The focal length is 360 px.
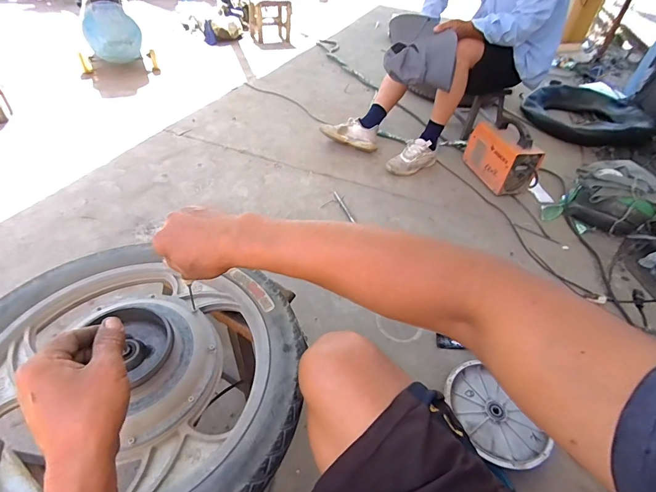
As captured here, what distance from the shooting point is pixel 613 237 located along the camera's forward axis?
1.162 meters

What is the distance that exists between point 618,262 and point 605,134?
0.641 meters

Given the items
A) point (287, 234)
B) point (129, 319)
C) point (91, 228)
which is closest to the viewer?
point (287, 234)

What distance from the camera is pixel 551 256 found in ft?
3.670

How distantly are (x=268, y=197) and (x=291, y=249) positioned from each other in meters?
0.932

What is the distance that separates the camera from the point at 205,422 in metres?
0.713

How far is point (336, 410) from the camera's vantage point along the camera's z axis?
0.398m

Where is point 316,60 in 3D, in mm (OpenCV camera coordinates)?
(-67, -1086, 2095)

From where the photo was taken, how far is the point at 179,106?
1.672 m

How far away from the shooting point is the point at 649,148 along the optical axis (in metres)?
1.362

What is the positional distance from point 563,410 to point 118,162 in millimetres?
1460

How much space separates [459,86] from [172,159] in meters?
1.068

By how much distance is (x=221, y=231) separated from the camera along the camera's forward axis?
0.374 metres

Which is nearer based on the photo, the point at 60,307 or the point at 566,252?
the point at 60,307

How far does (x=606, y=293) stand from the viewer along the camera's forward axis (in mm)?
1005

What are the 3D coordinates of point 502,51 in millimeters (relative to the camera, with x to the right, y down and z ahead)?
(612, -681, 1255)

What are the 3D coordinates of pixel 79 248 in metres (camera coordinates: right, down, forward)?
(-0.681, 0.008, 0.981)

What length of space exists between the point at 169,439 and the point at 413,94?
1.719m

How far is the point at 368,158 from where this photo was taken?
1484 mm

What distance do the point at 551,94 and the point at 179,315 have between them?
195.5cm

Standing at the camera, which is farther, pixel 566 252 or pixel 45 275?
pixel 566 252

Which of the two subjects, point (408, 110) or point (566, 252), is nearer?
point (566, 252)

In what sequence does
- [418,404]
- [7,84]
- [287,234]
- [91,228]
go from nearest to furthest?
[287,234], [418,404], [91,228], [7,84]
